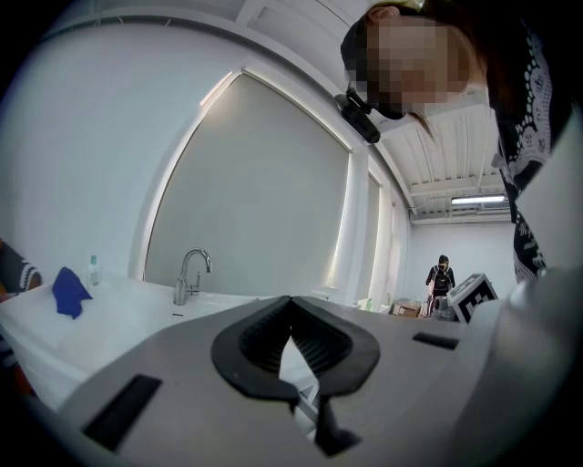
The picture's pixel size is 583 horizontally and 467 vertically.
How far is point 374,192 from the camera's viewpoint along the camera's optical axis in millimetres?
2067

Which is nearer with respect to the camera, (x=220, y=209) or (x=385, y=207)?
(x=220, y=209)

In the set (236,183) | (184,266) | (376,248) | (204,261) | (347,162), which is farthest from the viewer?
(376,248)

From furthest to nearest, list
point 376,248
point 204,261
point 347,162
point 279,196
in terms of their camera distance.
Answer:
point 376,248 > point 347,162 > point 279,196 > point 204,261

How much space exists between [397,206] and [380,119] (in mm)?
2095

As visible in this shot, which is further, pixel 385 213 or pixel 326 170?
pixel 385 213

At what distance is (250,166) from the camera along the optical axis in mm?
868

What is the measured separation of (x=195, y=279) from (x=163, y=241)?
275mm

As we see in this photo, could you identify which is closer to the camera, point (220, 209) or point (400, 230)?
point (220, 209)

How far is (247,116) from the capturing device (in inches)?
32.65

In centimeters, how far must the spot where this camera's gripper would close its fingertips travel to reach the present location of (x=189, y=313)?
58.7

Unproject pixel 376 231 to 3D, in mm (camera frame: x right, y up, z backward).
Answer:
(1437, 30, -2075)

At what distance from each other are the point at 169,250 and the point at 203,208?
0.298 meters

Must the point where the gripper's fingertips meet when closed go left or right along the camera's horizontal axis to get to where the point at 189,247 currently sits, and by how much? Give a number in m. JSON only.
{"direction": "left", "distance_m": 0.564}

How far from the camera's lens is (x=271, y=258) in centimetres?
96.7

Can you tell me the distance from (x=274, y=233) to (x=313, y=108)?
1352 mm

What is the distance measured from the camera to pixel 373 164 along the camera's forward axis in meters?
1.761

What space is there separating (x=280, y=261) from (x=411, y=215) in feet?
13.632

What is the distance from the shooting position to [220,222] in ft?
2.518

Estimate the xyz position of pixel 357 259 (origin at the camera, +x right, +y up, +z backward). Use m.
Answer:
(0.715, -0.281, -1.365)

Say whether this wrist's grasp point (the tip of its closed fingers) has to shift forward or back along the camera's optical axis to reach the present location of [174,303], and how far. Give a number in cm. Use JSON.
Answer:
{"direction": "forward", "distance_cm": 32.3}

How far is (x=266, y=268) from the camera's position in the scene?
944 millimetres

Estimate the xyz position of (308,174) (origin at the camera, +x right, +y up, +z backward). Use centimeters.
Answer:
(16.3, 51.9, -116.7)

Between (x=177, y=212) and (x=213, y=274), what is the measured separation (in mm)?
407

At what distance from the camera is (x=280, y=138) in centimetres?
99.5

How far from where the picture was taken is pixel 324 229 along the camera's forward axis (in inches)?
51.28

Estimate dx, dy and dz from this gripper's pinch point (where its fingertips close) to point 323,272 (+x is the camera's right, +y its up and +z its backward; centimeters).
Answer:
(32.4, -33.2, -119.6)
